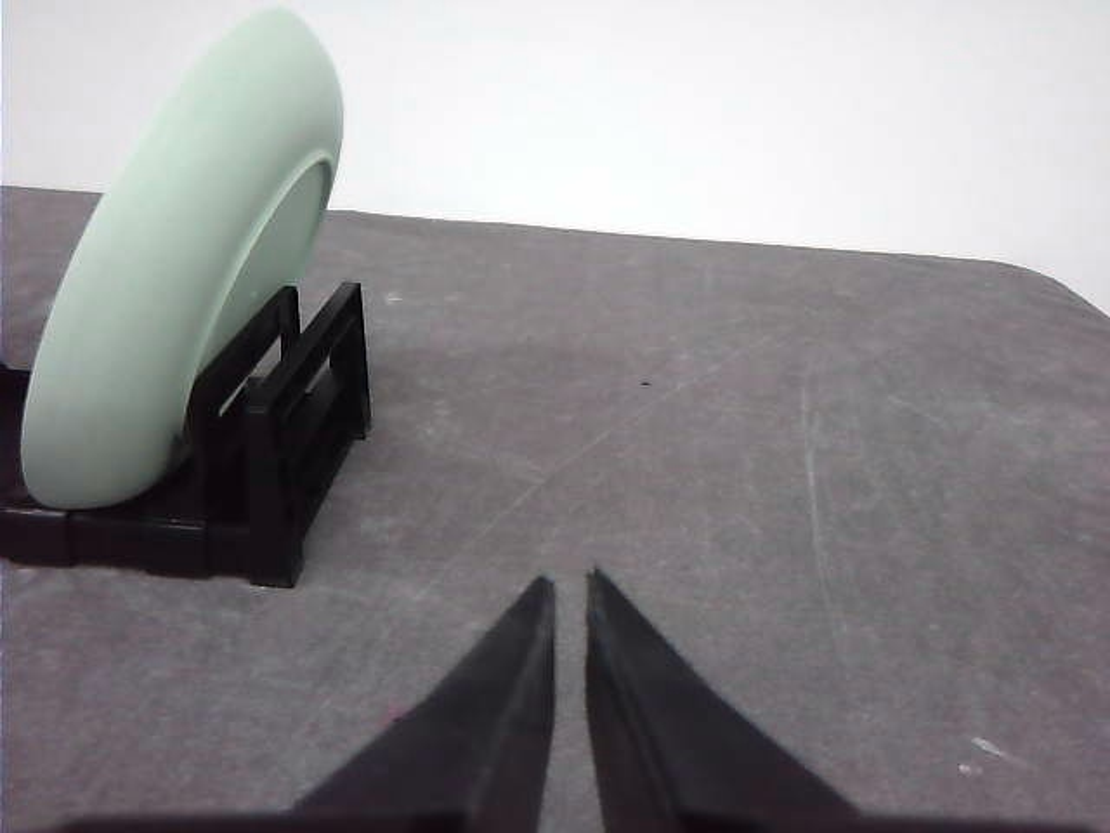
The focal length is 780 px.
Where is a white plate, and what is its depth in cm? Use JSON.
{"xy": [205, 224], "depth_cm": 22.4}
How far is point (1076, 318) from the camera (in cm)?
61.1
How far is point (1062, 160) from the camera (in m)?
0.674
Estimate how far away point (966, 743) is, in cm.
25.9
